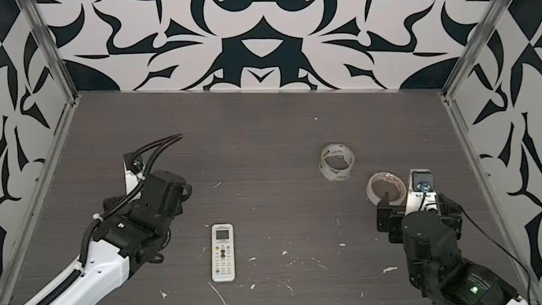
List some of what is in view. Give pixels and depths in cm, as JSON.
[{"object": "large clear printed tape roll", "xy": [331, 174], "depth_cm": 100.8}]
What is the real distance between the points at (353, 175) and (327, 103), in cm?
29.7
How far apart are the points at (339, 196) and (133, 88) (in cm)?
71.1
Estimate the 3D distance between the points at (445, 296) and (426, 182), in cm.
17.3
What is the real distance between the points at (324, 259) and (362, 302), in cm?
11.5
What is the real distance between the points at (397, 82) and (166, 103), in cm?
72.8
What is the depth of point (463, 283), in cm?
55.8
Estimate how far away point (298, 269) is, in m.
0.89
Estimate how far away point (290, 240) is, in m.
0.93
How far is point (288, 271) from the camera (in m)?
0.89
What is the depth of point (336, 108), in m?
1.25
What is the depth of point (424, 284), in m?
0.61
